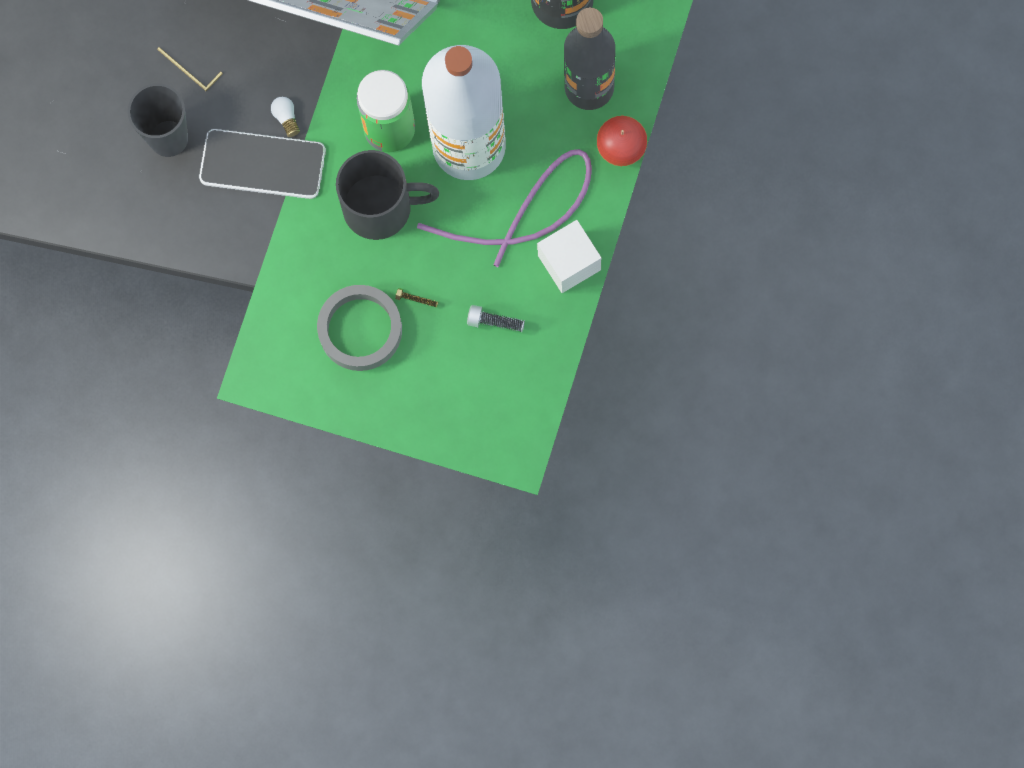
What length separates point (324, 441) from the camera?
407.7 centimetres

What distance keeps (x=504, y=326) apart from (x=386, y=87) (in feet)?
1.025

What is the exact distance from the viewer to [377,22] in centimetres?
338.9

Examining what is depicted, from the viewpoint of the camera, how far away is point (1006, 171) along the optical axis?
4.142 m

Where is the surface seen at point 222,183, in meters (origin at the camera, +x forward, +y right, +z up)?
(3.496, -0.346, 0.240)

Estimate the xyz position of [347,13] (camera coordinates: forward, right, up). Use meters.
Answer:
(3.392, -0.191, 0.430)

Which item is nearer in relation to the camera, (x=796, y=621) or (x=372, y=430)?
(x=372, y=430)

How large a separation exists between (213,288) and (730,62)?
0.805m

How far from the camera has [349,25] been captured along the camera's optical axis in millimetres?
3356

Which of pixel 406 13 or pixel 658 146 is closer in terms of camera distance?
pixel 406 13

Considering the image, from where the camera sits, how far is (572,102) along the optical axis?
3.512 m

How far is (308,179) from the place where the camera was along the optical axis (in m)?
3.495

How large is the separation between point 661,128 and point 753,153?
0.445ft

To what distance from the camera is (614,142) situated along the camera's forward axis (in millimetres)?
3449

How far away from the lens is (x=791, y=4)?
4205 mm

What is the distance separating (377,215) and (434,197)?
0.086m
